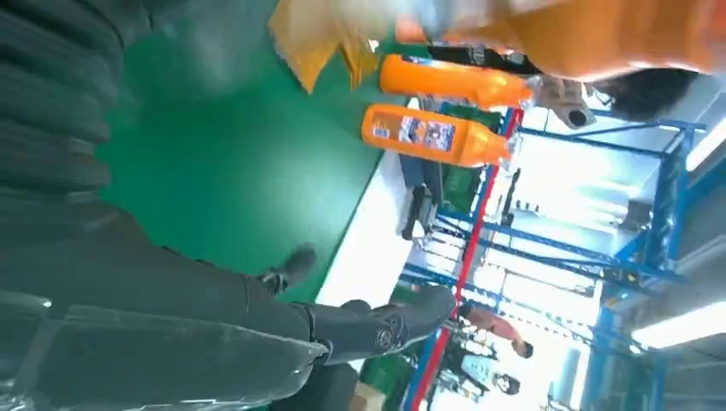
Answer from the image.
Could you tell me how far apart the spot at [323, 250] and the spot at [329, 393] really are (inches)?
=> 10.3 in
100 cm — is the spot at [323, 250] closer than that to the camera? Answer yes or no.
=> Yes
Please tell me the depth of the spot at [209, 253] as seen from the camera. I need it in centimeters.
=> 42.5 cm
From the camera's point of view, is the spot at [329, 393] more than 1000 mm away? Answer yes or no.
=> No
